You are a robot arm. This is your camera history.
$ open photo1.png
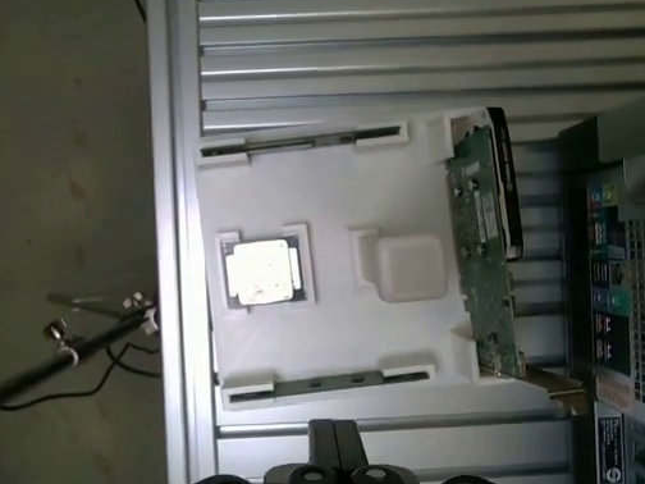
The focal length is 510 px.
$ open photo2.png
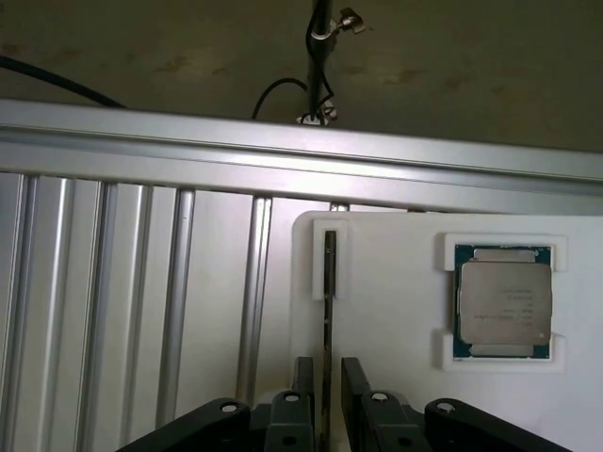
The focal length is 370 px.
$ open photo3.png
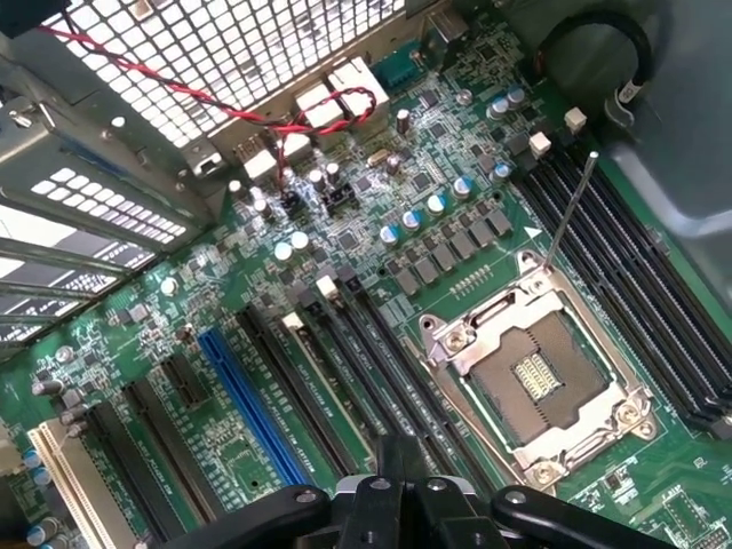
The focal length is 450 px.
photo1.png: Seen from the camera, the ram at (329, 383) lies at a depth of 13.8 in.
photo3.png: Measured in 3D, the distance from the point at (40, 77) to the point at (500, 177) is 6.9 in.
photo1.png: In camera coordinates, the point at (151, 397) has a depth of 48.1 in.
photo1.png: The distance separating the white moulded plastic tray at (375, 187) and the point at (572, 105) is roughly 6.3 in.
